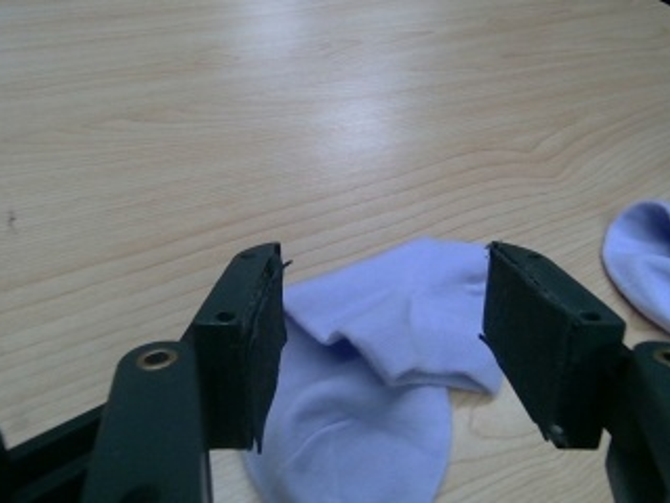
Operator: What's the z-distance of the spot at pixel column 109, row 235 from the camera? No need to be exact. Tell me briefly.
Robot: Approximately 0.21 m.
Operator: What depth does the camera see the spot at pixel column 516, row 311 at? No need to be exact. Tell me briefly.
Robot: Roughly 0.09 m.
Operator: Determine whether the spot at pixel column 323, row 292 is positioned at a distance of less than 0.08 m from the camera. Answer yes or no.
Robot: No
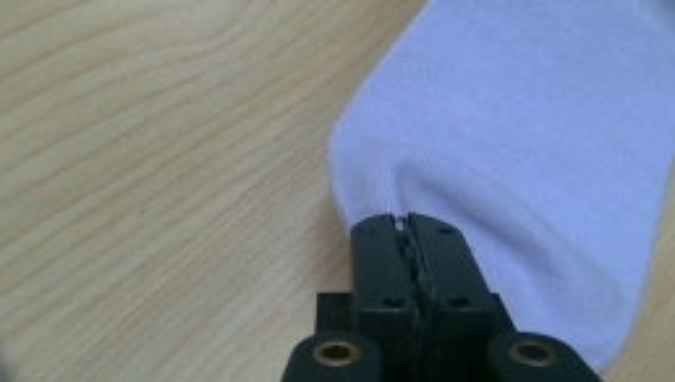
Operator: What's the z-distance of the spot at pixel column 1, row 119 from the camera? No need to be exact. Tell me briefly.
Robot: Approximately 0.15 m.
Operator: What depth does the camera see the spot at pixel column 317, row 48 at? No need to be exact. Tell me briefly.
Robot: Roughly 0.18 m.
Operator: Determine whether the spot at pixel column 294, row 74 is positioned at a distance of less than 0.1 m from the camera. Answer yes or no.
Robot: No
